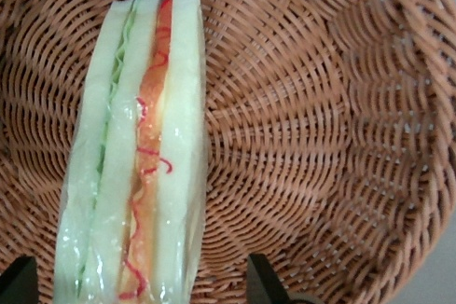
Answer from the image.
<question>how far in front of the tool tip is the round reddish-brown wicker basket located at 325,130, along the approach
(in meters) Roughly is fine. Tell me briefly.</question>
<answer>The round reddish-brown wicker basket located at 325,130 is 0.05 m ahead.</answer>
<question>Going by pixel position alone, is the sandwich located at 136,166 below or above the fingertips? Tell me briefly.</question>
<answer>The sandwich located at 136,166 appears above the fingertips in the shot.</answer>
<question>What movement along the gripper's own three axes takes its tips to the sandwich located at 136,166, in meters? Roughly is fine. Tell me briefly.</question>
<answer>0.01 m left, 0.05 m up and 0.02 m back in the gripper frame.</answer>
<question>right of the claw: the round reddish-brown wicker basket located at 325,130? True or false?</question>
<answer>true</answer>
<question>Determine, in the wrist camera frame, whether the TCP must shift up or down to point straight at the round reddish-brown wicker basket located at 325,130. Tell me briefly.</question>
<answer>Move up in the image.</answer>
